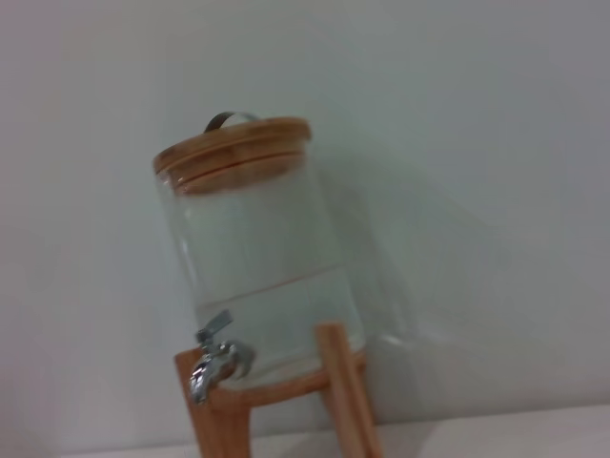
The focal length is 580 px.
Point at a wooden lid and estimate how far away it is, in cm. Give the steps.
Position in the image: (246, 153)
Edge pixels: (154, 169), (310, 130)
Size in pixels = √((310 − 154)² + (169 − 130)²) = 161 px
True size ≈ 14.4 cm
Depth = focal length × true size ÷ size in pixels = 580 × 14.4 ÷ 161 = 51.9 cm
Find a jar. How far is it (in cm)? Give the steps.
Position in the image: (259, 253)
Edge pixels: (222, 113), (291, 378)
Size in pixels = √((291 − 222)² + (378 − 113)²) = 274 px
True size ≈ 25.0 cm
Depth = focal length × true size ÷ size in pixels = 580 × 25.0 ÷ 274 = 52.9 cm
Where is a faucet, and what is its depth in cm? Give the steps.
Position in the image: (230, 358)
Edge pixels: (196, 333), (225, 378)
Size in pixels = √((225 − 196)² + (378 − 333)²) = 54 px
True size ≈ 4.4 cm
Depth = focal length × true size ÷ size in pixels = 580 × 4.4 ÷ 54 = 47.3 cm
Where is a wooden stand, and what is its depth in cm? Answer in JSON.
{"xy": [221, 422], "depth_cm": 53.8}
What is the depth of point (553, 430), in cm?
49.1
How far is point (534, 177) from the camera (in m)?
0.53
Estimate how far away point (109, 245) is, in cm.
80.7
